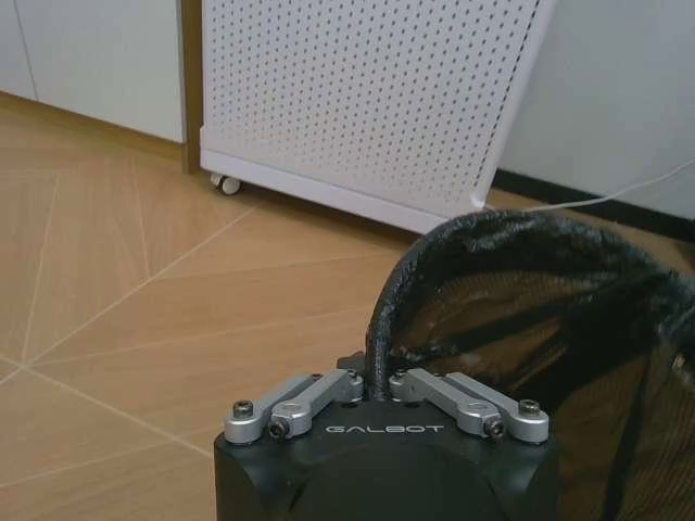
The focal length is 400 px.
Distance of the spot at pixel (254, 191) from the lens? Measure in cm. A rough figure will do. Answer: The camera is 88 cm from the spot at pixel (254, 191).
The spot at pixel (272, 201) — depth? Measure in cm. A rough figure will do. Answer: 85 cm from the camera.
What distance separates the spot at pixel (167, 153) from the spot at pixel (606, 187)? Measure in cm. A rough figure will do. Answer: ~103 cm
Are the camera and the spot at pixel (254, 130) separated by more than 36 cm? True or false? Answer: True
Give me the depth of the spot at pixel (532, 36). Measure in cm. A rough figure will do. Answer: It's 49 cm away.
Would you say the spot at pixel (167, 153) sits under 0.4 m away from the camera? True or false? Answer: False
